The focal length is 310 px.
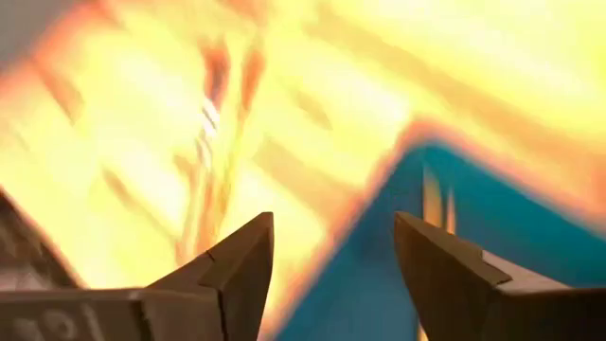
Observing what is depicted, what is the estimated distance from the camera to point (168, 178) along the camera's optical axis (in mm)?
299

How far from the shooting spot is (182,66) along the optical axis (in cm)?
32.4

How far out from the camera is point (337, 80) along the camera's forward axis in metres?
0.29

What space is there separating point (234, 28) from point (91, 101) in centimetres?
17.8

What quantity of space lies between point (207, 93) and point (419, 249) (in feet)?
0.92

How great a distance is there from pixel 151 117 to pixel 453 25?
30.9 centimetres

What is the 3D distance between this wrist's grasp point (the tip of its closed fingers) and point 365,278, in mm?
160

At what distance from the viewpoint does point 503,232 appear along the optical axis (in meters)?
0.24

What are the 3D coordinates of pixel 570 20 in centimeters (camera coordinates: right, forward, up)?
(22.6, 26.3, 12.9)

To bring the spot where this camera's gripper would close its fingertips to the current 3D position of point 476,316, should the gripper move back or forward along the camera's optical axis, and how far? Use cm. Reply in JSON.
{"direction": "back", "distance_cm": 4.7}

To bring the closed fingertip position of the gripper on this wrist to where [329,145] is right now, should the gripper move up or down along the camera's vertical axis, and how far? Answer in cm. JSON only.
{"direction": "up", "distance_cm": 4.1}

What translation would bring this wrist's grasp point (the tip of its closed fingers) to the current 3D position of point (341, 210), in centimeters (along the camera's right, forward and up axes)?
(1.7, 15.5, -1.6)

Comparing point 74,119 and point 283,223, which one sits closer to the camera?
point 283,223

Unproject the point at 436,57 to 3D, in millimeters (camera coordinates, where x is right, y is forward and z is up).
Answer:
(116, 278, 103)

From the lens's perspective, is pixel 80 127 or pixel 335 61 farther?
pixel 80 127

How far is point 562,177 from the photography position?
0.782 feet

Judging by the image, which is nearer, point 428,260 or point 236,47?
point 428,260

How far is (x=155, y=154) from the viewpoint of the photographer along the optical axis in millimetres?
307

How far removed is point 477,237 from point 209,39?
0.32 m

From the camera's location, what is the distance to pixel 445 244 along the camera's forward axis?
0.08 meters

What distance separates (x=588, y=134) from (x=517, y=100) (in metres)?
0.06

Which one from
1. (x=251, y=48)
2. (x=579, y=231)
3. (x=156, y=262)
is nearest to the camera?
(x=579, y=231)

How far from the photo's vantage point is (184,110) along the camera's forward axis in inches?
12.27

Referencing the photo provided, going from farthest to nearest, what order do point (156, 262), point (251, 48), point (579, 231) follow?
point (251, 48) → point (156, 262) → point (579, 231)

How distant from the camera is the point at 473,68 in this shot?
270mm

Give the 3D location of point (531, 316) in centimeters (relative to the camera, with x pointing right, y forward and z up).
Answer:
(3.6, 4.9, -2.4)

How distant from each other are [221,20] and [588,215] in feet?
1.23
